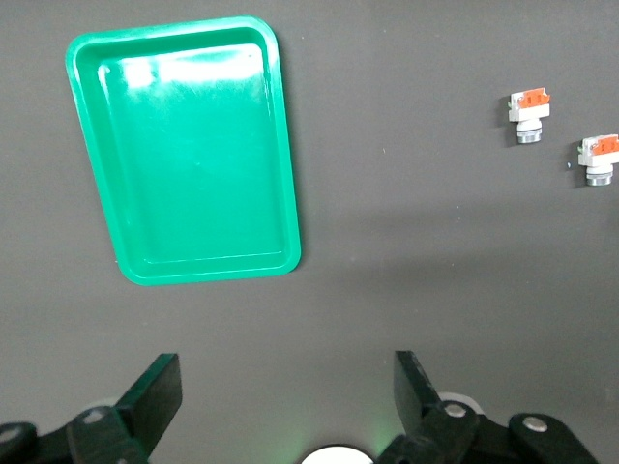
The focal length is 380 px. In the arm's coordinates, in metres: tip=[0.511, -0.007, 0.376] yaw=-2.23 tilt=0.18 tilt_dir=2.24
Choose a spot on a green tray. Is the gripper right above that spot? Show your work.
Green tray: pixel (179, 101)
Going straight down, the gripper lands at: (316, 209)
Gap right in the picture ≈ -0.180 m
Gap up in the picture ≈ 0.149 m
Picture right, in the arm's axes = (cos(yaw), sin(yaw)) = (cos(-2.23), sin(-2.23)) = (-0.612, -0.790)
Picture up, in the arm's axes = (-sin(yaw), cos(yaw)) = (0.790, -0.612)
Move = gap right · picture right + gap up · picture up = -0.180 · (-0.612, -0.790) + 0.149 · (0.790, -0.612) = (0.228, 0.051) m
Goal = tip + move = (0.511, -0.007) + (0.228, 0.051) = (0.739, 0.044) m
Distance to move = √(0.228² + 0.051²) = 0.234 m
Lined up (within 0.02 m)? 0.234 ≥ 0.02, so no
